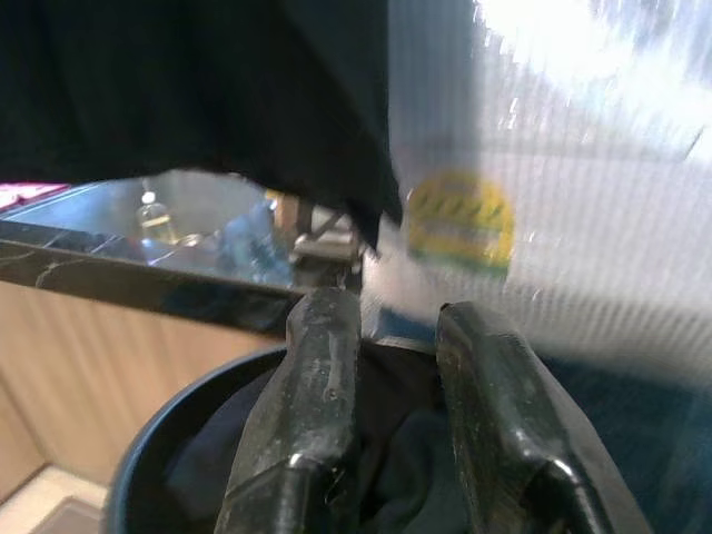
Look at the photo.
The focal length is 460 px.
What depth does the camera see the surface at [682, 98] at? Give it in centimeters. 23.6 cm
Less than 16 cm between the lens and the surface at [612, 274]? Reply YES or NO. NO
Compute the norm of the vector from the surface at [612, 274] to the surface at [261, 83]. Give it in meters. 0.249 m
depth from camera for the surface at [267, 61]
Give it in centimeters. 18.3 cm
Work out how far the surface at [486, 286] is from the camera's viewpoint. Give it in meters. 0.349 m
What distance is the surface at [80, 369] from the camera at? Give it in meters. 0.894 m
